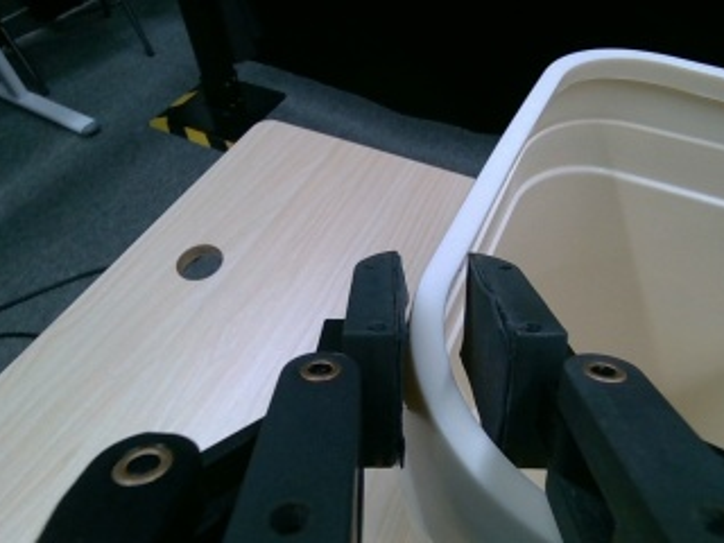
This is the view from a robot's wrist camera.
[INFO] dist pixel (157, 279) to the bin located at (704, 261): 0.5 m
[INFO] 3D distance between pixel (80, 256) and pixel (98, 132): 0.6 m
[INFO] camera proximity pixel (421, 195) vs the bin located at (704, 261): the bin located at (704, 261)
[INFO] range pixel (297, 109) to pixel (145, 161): 0.5 m
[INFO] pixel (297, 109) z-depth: 1.7 m
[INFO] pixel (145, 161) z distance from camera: 1.6 m
